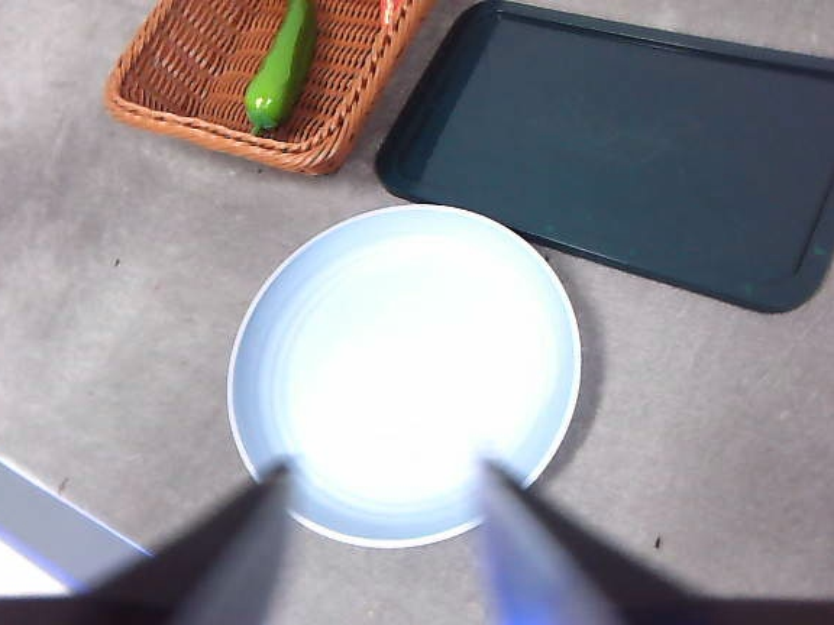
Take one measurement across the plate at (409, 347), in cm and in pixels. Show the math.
True size ≈ 16.9 cm
Opposite edges: (288, 258), (488, 457)
Size in pixels = √((488 - 288)² + (457 - 258)²) = 282 px
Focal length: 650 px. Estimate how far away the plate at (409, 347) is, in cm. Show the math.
Depth = focal length × true size / size in pixels = 650 × 16.9 / 282 = 39.0 cm
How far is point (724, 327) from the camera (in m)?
0.341
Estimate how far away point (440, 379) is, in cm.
36.9
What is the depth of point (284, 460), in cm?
37.5
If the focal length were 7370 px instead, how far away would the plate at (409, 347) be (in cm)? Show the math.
Depth = focal length × true size / size in pixels = 7370 × 16.9 / 282 = 441.7 cm
